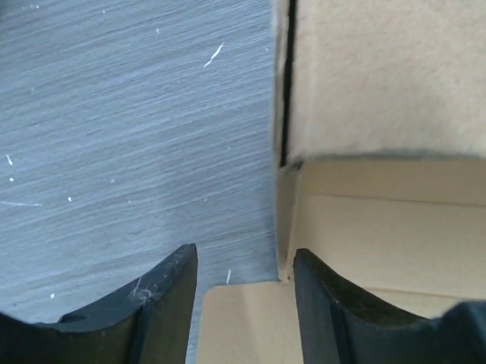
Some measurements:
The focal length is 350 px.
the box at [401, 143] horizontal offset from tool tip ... Right 26 millimetres
